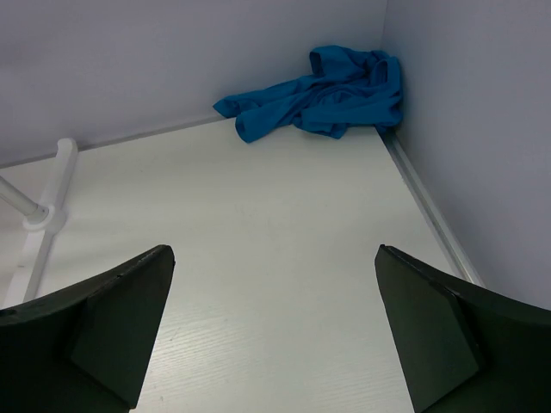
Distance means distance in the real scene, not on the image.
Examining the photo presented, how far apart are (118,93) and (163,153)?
137mm

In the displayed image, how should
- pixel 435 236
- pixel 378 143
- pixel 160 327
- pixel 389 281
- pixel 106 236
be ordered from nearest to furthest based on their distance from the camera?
pixel 389 281 → pixel 160 327 → pixel 435 236 → pixel 106 236 → pixel 378 143

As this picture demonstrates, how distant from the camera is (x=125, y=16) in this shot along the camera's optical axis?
0.527 meters

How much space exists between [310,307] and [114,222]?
350 millimetres

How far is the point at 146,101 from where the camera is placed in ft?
2.135

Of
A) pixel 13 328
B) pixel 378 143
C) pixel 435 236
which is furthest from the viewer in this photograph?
pixel 378 143

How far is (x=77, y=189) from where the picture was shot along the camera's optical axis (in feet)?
2.020

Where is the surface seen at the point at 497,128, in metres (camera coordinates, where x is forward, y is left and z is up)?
(0.388, -0.260, 0.089)

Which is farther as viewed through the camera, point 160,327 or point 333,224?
point 333,224

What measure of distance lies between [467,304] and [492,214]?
1.373 feet

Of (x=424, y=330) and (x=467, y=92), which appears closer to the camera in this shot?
(x=424, y=330)

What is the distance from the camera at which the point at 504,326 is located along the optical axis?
0.215 feet

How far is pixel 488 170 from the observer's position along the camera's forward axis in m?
0.417

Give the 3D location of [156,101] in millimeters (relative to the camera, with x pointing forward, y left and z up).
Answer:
(656, 226, 202)

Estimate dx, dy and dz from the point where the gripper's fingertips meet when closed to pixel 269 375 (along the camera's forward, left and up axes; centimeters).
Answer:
(25.5, 0.4, -18.4)

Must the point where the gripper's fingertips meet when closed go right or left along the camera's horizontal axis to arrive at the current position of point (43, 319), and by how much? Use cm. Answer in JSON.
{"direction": "left", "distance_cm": 4.8}

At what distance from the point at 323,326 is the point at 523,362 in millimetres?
391

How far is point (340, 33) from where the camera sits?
612mm

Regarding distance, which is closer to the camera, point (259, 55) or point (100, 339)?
point (100, 339)

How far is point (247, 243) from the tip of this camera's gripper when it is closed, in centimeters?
36.8

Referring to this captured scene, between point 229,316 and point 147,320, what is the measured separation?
34.7 centimetres

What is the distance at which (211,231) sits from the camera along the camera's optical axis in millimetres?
533

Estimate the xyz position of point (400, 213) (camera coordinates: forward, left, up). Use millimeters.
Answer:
(513, -194, -13)

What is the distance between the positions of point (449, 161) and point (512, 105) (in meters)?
0.144

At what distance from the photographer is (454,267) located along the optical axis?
45.9 centimetres

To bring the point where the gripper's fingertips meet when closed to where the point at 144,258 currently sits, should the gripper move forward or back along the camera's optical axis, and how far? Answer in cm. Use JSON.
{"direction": "back", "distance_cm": 2.5}

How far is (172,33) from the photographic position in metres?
0.560
